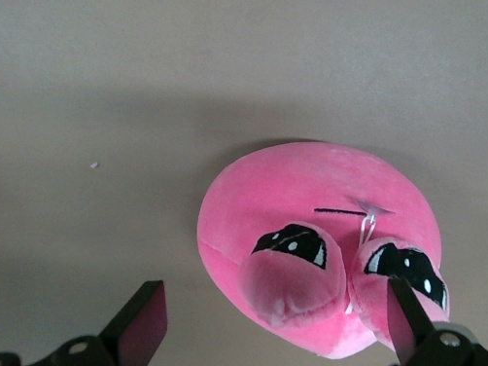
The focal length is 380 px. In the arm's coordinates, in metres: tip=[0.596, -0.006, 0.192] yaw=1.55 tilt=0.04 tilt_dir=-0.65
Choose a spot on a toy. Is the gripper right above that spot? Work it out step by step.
Toy: at (309, 223)
Spot straight below the gripper: (278, 275)
Gap right in the image ≈ 0.015 m
Gap up in the image ≈ 0.008 m
Image right, in the arm's axes = (cos(yaw), sin(yaw)) = (cos(1.55), sin(1.55)) = (0.021, 1.000)
Image up, in the arm's axes = (-sin(yaw), cos(yaw)) = (-1.000, 0.021)
Move = gap right × image right + gap up × image up = 0.015 × (0.021, 1.000) + 0.008 × (-1.000, 0.021) = (-0.008, 0.015) m
Goal = tip + move = (0.596, -0.006) + (-0.008, 0.015) = (0.588, 0.009) m
Distance to move = √((-0.008)² + 0.015²) = 0.017 m
Lined up (within 0.02 m)? 0.017 < 0.02, so yes
